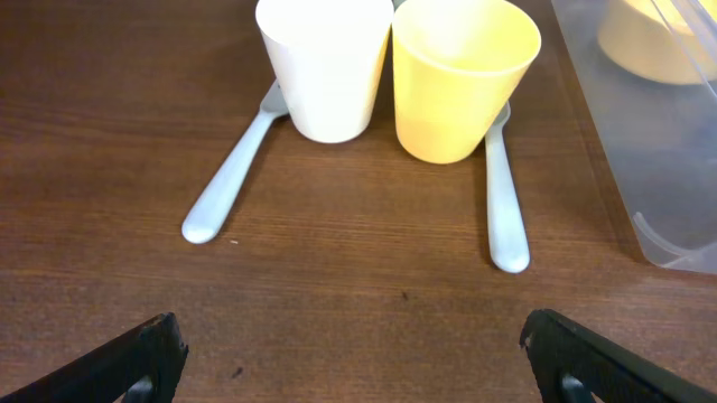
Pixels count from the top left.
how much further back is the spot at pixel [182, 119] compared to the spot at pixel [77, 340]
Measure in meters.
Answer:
0.086
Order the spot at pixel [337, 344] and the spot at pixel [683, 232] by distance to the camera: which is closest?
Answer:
spot at pixel [337, 344]
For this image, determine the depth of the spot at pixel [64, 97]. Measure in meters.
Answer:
0.282
